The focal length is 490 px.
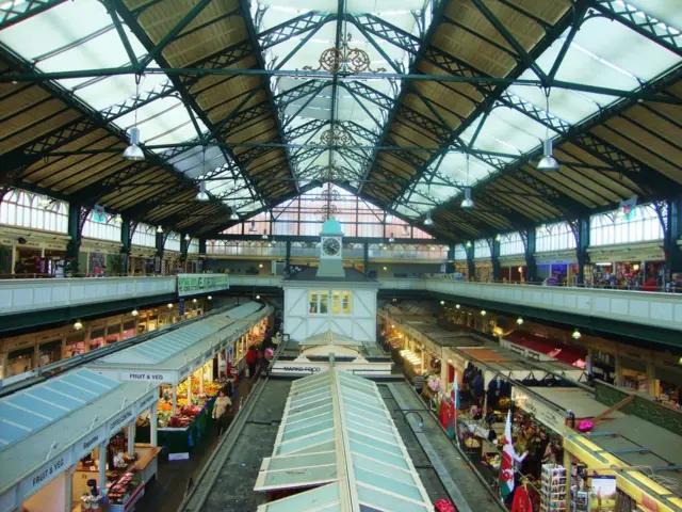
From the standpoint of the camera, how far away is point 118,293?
19.2m

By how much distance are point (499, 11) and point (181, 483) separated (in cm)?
1493

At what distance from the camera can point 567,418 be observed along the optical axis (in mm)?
9156

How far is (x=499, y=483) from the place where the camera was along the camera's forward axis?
10.6m

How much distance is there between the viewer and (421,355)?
23.9 m

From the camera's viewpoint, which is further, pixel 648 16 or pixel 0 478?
pixel 648 16

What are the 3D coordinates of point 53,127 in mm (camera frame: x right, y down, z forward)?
(-10188, -4555, 17391)

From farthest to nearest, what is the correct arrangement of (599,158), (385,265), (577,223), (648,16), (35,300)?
(385,265), (577,223), (599,158), (35,300), (648,16)

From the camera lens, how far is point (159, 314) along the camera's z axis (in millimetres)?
31781

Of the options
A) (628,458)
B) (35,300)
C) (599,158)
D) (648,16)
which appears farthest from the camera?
(599,158)

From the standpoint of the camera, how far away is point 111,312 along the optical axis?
18.8 meters

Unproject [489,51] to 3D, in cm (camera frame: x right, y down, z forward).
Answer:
(468, -643, 1545)

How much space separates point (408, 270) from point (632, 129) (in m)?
36.6

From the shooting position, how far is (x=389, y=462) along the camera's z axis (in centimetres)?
504

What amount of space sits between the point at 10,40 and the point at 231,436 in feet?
37.6

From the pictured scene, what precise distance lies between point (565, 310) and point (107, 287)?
1621 cm

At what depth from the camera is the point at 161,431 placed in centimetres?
1389

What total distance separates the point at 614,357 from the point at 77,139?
2216cm

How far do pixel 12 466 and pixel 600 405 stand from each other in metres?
10.8

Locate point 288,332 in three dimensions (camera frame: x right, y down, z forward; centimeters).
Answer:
(-218, 315, 2025)

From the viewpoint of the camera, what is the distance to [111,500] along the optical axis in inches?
380

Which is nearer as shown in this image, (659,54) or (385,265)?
(659,54)

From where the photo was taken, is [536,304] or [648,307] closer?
[648,307]
